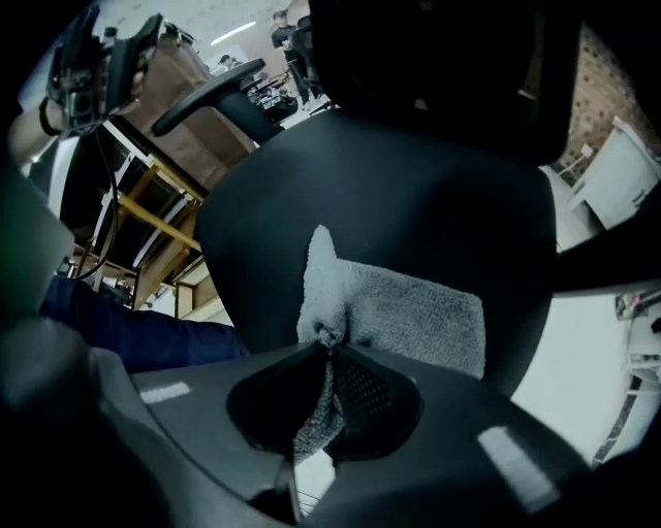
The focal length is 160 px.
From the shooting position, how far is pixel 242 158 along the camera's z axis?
517 mm

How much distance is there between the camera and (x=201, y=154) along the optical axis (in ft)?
1.403

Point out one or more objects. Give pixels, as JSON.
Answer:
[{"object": "cloth", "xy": [413, 309]}, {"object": "seat", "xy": [391, 195]}]

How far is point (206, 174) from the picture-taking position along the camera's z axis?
48.1cm
